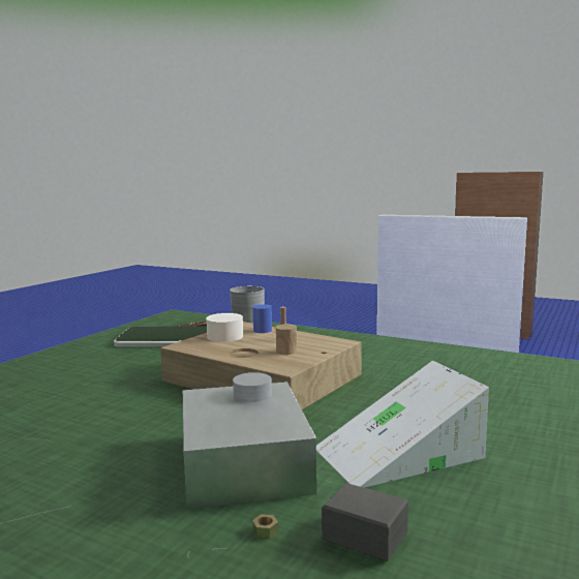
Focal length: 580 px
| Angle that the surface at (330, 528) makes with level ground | 90 deg |
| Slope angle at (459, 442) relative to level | 90 deg |
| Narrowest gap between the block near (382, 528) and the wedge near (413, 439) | 2.9 cm |
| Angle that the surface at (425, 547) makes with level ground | 0 deg |
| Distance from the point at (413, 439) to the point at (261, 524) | 12.0 cm |
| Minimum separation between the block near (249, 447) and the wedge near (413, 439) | 1.3 cm |
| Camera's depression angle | 11 deg |
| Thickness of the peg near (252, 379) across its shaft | 2.9 cm |
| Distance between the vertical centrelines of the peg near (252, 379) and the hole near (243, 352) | 12.2 cm |
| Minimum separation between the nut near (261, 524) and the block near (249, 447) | 2.5 cm |
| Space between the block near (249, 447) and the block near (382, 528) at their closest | 2.8 cm |
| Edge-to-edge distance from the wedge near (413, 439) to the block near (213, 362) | 6.1 cm |
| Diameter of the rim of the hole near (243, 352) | 3.0 cm |
